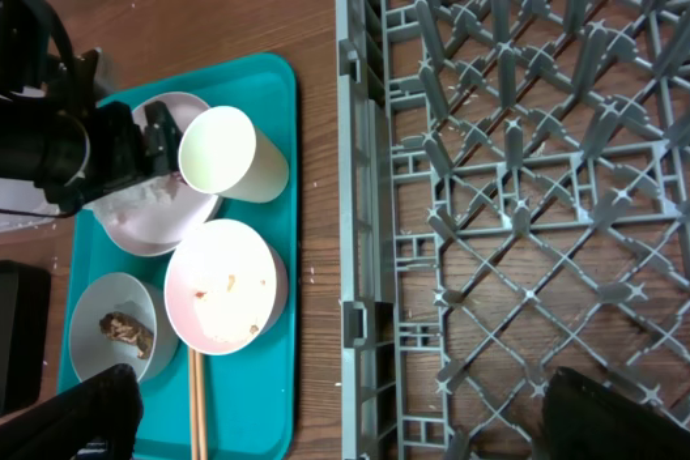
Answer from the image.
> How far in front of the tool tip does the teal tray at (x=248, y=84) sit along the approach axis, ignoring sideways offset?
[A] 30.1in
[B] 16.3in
[B]
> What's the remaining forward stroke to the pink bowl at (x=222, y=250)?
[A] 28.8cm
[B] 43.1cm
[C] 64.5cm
[A]
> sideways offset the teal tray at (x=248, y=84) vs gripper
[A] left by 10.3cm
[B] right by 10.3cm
[A]
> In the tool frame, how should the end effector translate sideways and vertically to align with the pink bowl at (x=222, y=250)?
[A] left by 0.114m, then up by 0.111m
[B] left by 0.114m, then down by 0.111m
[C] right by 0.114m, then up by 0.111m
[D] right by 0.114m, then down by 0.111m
[B]
